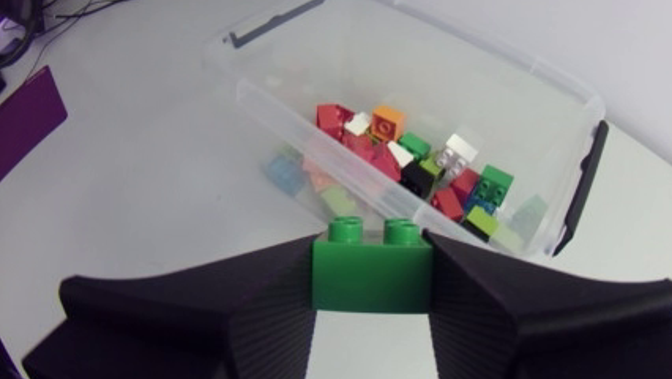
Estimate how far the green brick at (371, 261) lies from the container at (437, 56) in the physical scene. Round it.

That's roughly 27 centimeters.

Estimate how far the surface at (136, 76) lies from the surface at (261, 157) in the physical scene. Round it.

That's roughly 30 centimeters.

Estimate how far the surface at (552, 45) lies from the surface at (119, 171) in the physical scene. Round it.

That's roughly 65 centimeters.

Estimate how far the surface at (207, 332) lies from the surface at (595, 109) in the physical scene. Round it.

That's roughly 29 centimeters.

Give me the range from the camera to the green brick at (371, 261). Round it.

It's roughly 9 centimeters from the lens.

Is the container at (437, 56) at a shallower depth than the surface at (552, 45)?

Yes

